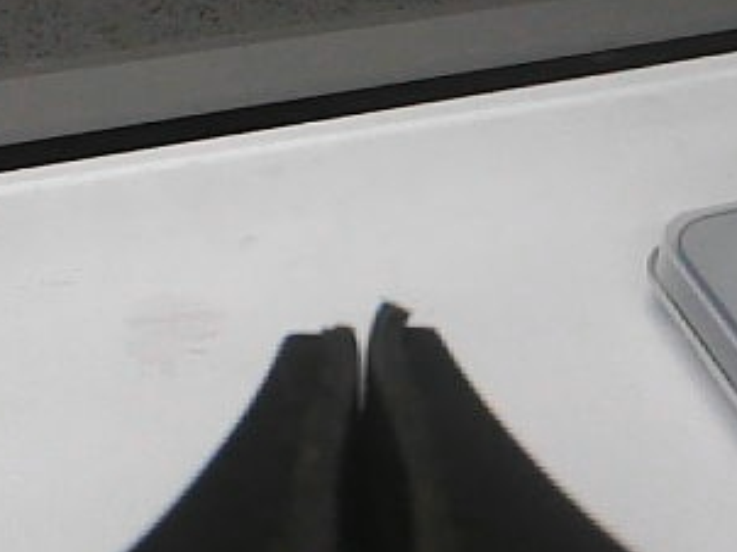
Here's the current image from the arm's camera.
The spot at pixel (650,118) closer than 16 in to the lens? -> No.
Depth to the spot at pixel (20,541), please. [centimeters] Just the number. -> 40.9
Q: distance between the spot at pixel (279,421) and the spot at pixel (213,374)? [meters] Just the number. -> 0.364
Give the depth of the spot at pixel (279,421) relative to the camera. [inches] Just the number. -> 4.0
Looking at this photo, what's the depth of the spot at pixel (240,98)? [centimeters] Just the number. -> 57.9
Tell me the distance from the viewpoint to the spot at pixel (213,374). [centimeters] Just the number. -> 46.2
